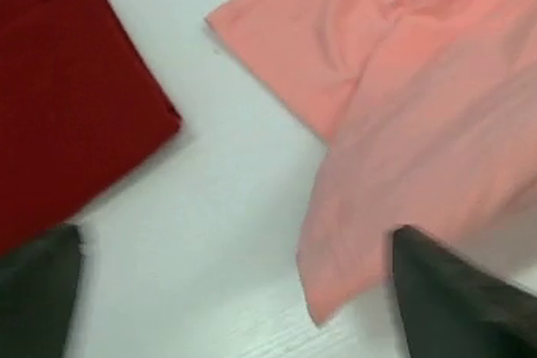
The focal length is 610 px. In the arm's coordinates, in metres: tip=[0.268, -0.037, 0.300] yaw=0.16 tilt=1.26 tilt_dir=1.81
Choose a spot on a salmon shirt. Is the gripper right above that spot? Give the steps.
Salmon shirt: pixel (506, 47)
Spot straight below the gripper: (357, 332)
Gap right in the picture ≈ 0.122 m
Gap up in the picture ≈ 0.197 m
Picture right, in the arm's axes = (cos(yaw), sin(yaw)) = (cos(0.16), sin(0.16)) = (0.987, 0.159)
Picture up, in the arm's axes = (-sin(yaw), cos(yaw)) = (-0.159, 0.987)
Move = gap right × picture right + gap up × picture up = 0.122 × (0.987, 0.159) + 0.197 × (-0.159, 0.987) = (0.089, 0.214) m
Target = tip + move = (0.268, -0.037) + (0.089, 0.214) = (0.357, 0.177) m
Length of the move = √(0.089² + 0.214²) = 0.232 m
Lined up (within 0.02 m)? 0.232 ≥ 0.02, so no
